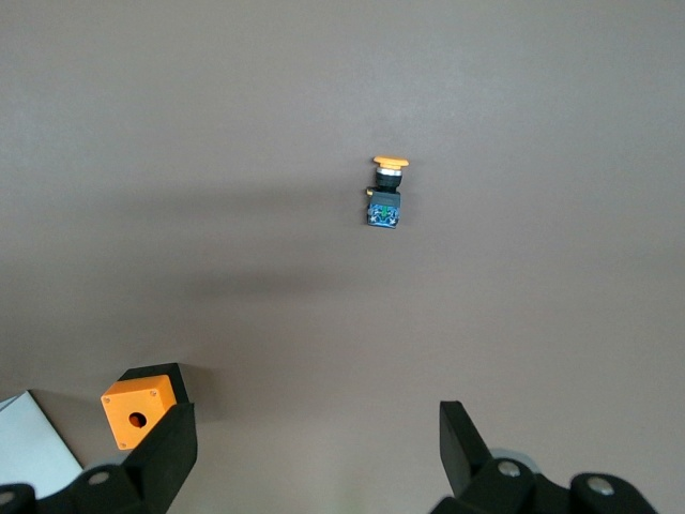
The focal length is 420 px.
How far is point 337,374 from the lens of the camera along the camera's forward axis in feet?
1.798

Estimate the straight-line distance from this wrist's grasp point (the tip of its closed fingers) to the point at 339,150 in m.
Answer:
0.357

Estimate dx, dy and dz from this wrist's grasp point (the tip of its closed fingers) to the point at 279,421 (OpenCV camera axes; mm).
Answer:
(-79, 164, 405)

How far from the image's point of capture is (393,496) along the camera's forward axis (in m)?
0.601

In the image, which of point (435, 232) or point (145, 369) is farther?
point (145, 369)

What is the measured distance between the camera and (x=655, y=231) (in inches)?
19.43

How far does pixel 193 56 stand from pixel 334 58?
0.153m

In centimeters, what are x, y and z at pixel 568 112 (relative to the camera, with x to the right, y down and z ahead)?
(25.0, -16.3, 45.8)

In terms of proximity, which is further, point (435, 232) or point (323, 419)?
point (323, 419)

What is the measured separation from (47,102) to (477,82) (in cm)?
48.0

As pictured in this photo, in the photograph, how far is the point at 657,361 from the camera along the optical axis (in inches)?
21.23

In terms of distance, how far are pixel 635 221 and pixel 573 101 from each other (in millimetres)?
164

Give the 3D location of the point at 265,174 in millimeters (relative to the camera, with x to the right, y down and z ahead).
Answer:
(-91, -98, 479)

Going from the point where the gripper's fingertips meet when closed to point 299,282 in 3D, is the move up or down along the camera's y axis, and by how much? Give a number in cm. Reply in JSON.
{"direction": "up", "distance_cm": 3.1}

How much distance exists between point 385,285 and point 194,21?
363mm

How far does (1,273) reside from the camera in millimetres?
514

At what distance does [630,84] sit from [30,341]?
2.594 feet

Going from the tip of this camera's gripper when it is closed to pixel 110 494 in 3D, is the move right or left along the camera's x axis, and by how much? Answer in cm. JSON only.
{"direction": "left", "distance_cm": 4.5}

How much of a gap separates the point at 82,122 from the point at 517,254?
530mm

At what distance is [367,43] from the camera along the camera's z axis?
0.441 metres

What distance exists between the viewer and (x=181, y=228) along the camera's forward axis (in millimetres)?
498

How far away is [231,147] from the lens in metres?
0.472

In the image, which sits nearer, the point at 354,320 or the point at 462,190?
the point at 462,190

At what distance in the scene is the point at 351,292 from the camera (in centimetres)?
51.7

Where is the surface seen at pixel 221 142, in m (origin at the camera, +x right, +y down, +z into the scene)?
(-0.141, -0.132, 0.470)
